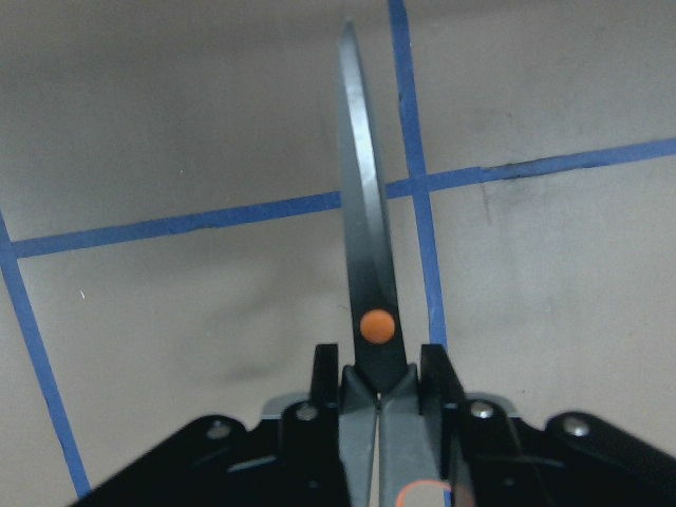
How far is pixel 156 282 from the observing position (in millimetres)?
290

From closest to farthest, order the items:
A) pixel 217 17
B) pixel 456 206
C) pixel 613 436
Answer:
pixel 613 436
pixel 217 17
pixel 456 206

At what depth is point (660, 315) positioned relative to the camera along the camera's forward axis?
32.3 cm

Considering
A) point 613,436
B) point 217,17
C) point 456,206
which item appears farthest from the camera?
point 456,206

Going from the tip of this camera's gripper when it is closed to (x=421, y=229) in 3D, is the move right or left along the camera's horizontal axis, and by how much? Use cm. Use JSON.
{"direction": "right", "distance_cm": 3.4}

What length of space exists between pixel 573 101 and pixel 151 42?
0.236m

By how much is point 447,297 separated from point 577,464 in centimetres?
21.1

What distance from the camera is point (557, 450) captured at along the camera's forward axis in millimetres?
103

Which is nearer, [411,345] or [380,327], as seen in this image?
[380,327]

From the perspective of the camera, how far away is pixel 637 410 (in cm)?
33.9

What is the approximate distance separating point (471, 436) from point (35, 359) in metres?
0.288

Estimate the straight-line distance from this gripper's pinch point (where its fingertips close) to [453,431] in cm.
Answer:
4.7

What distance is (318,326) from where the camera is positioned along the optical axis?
0.305 meters

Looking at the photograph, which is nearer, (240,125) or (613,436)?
(613,436)

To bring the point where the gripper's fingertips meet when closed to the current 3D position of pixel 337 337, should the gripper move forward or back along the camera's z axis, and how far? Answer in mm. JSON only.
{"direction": "forward", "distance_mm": 149}

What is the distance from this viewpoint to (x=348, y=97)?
14.7 centimetres

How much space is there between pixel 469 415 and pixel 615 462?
3.0 cm

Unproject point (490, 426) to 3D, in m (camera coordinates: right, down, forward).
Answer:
(0.031, 0.037, 0.105)

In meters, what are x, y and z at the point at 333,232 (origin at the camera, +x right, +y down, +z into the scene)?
(-0.008, -0.011, 0.292)

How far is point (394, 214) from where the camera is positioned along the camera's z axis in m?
0.293

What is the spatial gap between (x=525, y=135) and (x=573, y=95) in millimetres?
35

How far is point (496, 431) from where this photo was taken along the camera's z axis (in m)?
0.103

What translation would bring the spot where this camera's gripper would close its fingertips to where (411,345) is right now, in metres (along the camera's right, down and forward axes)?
(0.029, 0.021, 0.154)

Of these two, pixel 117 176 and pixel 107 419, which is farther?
pixel 107 419

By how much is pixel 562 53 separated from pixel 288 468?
0.276m

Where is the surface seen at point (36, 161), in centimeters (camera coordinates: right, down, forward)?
(-17.0, -5.0, 26.9)

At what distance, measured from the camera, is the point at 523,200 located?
0.297 meters
